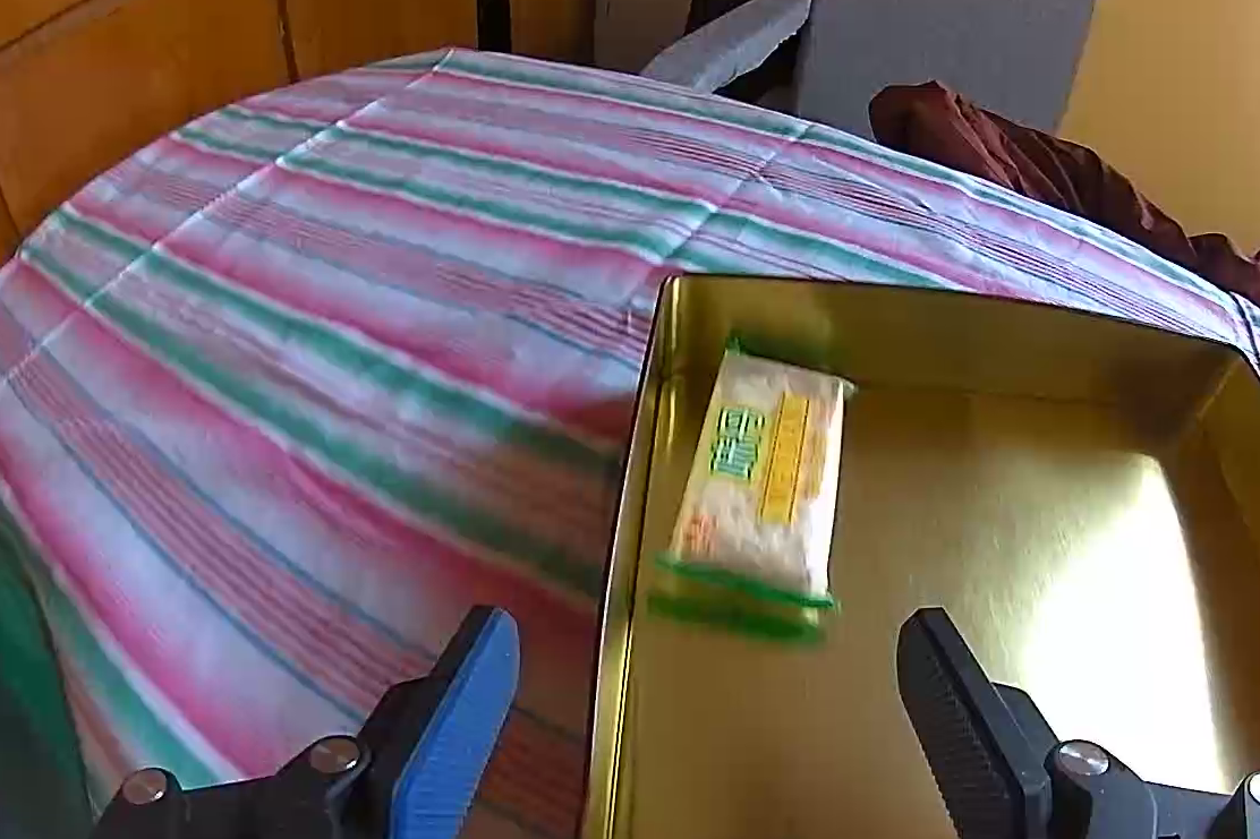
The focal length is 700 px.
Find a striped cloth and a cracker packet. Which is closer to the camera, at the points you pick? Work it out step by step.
Striped cloth: at (297, 392), depth ≈ 27.3 cm
Cracker packet: at (756, 515), depth ≈ 22.4 cm
Compare the depths: 22.4 < 27.3
Answer: cracker packet
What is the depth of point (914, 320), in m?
0.272
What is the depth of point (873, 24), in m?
0.826
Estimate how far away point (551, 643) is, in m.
0.211
